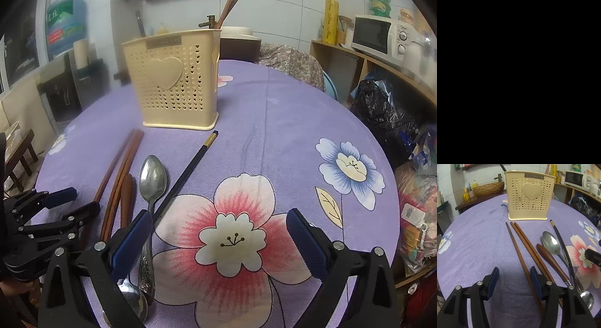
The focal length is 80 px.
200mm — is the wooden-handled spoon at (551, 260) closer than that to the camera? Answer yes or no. Yes
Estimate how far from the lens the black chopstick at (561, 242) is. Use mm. 174
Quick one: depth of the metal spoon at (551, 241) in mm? 154
